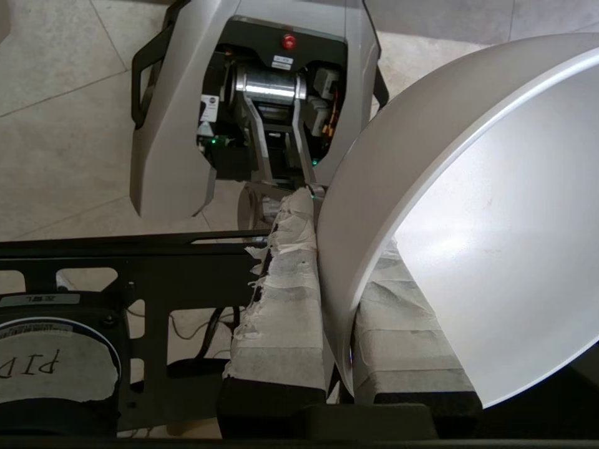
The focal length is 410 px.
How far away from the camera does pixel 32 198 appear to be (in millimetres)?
1130

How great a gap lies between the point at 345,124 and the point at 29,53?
752 mm

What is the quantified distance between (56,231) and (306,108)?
83.9 cm

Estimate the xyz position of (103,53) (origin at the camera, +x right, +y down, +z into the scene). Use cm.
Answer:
(-47.0, -41.0, 96.5)

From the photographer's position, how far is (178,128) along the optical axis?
0.864 metres

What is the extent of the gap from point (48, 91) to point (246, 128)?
527 millimetres

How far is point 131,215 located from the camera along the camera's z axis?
4.098 ft

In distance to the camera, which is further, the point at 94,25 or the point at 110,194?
the point at 110,194

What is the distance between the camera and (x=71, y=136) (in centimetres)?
106.0

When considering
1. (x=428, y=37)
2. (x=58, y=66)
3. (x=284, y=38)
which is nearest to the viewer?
(x=284, y=38)

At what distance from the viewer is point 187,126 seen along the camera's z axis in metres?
0.870

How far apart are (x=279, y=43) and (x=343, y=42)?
14.1 cm

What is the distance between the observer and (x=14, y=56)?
36.09 inches

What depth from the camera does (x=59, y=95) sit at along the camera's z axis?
0.991 metres

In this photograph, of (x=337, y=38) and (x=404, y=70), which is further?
(x=404, y=70)

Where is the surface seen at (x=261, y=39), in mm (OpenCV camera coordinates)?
(-77, -370, 813)

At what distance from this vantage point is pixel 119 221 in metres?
1.249

